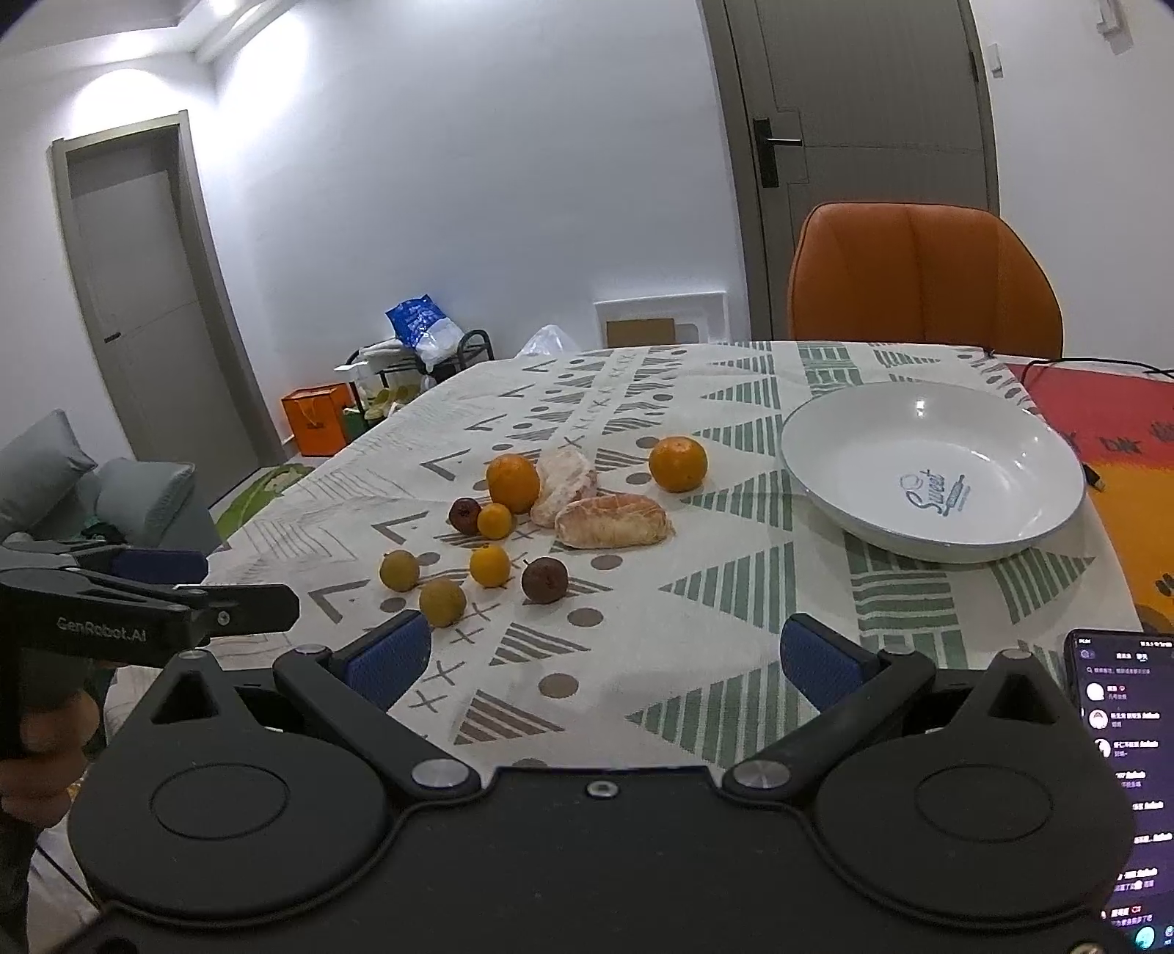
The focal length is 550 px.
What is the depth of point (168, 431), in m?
2.006
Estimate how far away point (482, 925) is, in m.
0.035
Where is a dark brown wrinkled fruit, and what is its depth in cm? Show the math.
Location: (544, 581)
Edges: (544, 557), (544, 603)
Size in pixels = 603 - 557 = 46 px
Physical size: about 2.6 cm
Distance from the camera = focal length * physical size / size in pixels = 550 * 2.6 / 46 = 31.1 cm
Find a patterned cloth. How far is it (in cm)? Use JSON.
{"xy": [654, 664], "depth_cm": 24.9}
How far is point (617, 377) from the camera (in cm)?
59.2
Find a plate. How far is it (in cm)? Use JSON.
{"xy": [931, 472], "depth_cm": 32.9}
